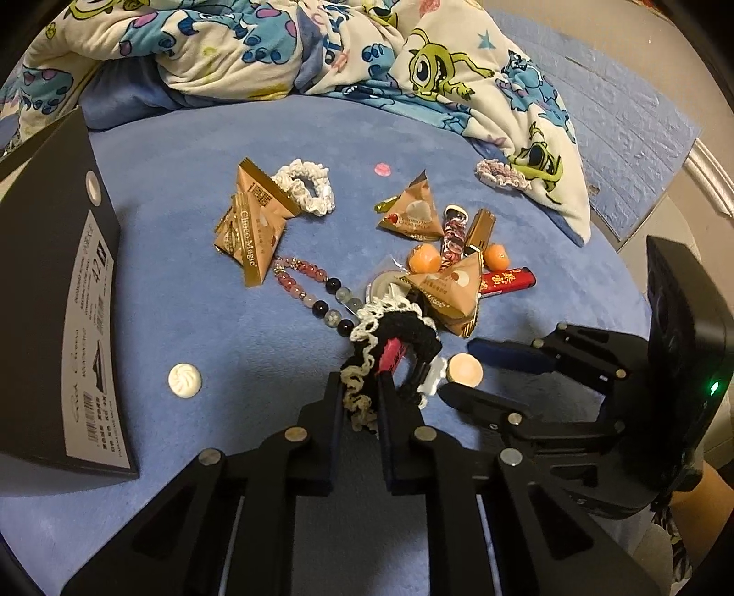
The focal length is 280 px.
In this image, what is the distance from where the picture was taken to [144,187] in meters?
0.20

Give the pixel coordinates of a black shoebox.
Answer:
(60, 284)

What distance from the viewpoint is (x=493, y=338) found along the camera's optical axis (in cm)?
18.4

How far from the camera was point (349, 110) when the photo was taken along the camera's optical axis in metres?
0.37

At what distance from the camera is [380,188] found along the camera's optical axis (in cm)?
25.6

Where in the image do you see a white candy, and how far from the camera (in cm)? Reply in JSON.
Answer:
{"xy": [184, 380], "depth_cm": 12.1}

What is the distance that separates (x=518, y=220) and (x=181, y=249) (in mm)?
340

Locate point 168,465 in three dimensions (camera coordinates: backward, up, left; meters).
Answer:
(-0.102, -0.081, 0.098)

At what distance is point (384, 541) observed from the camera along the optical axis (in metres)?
0.10

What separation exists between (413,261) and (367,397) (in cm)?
10.7

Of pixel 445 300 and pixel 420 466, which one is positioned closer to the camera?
pixel 420 466

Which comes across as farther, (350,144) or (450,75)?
(450,75)

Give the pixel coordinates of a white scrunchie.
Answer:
(304,185)

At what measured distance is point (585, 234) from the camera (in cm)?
29.0

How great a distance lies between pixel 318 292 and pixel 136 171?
270 millimetres

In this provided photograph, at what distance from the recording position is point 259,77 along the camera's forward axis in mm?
319

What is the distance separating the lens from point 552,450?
0.10m

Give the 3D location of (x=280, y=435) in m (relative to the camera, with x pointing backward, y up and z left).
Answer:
(-0.076, -0.039, 0.024)

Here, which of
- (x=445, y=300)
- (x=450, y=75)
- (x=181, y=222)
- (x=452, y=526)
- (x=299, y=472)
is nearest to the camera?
(x=452, y=526)

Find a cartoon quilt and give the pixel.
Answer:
(320,41)

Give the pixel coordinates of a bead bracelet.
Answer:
(317, 288)

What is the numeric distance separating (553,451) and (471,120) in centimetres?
49.0
